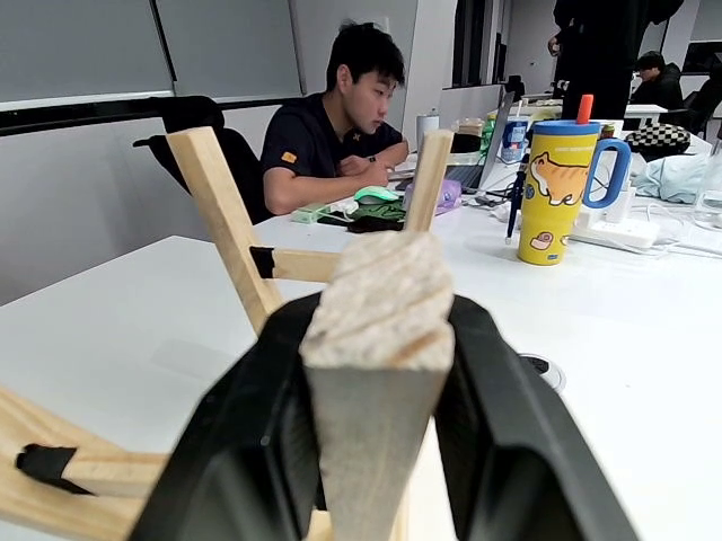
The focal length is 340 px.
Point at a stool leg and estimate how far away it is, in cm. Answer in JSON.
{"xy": [378, 306], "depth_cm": 6.7}
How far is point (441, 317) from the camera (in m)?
0.066
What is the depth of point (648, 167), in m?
0.834
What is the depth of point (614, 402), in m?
0.309
